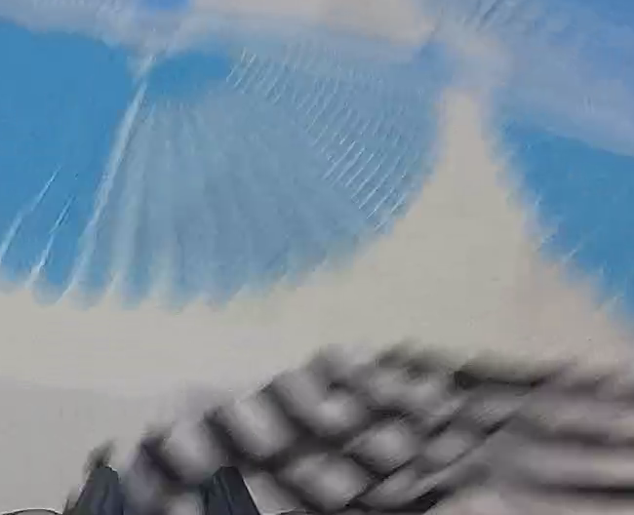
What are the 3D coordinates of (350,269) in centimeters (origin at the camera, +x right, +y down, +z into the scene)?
(1.2, 0.4, 26.6)

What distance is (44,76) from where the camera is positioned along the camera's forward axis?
0.932 ft

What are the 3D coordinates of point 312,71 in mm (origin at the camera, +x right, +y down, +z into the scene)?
(0, -86, 332)

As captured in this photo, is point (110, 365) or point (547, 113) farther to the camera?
point (547, 113)

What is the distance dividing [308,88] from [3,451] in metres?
0.207

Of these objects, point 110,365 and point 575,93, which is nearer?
point 110,365

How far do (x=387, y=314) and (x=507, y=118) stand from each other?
150mm

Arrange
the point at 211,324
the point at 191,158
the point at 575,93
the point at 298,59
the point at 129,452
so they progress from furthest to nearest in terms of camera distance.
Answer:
the point at 575,93
the point at 298,59
the point at 191,158
the point at 211,324
the point at 129,452

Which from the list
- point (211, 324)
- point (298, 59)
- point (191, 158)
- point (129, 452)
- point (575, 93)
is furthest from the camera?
point (575, 93)

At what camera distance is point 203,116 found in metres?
0.294

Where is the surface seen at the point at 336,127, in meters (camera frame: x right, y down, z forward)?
(0.010, -0.056, 0.313)

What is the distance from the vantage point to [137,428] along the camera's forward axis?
20.7 centimetres

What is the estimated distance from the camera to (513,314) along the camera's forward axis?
0.913 feet

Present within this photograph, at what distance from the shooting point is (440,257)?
284 mm

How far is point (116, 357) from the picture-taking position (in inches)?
8.61

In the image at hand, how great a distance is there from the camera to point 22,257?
0.755ft

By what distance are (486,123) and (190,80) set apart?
0.471ft

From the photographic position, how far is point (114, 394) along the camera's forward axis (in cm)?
21.1

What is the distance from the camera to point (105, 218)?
249 mm

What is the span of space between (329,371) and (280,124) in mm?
117

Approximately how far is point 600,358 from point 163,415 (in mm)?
175

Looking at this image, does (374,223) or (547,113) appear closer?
(374,223)

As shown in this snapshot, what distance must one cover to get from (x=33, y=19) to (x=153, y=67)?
0.064 meters
